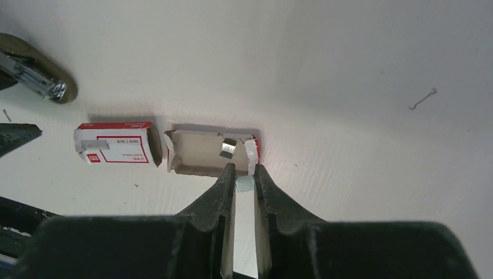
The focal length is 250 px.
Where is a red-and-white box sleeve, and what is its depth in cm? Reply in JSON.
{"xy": [116, 150], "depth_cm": 21.0}
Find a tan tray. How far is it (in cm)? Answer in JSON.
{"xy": [195, 157], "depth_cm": 21.8}
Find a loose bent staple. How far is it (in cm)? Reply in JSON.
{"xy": [422, 99], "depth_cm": 17.9}
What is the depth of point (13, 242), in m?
0.293
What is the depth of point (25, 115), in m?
0.232
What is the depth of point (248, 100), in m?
0.197
